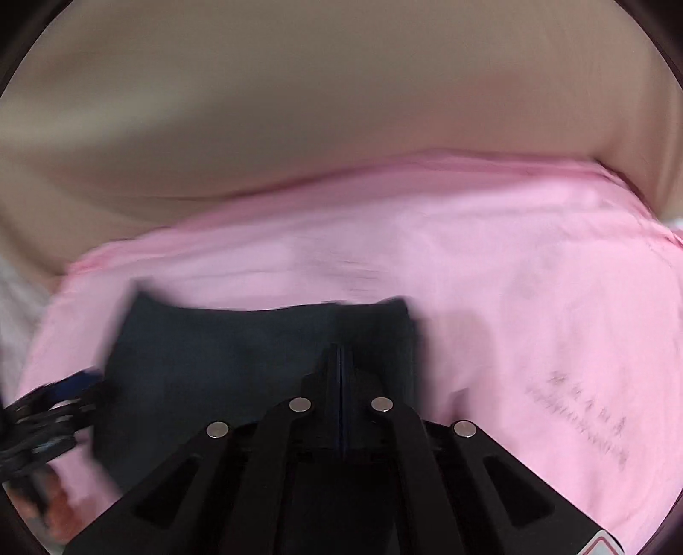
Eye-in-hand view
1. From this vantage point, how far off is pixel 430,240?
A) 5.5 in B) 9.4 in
B) 9.4 in
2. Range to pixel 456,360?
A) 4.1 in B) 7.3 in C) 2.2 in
B) 7.3 in
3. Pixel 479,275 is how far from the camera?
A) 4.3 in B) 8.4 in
B) 8.4 in
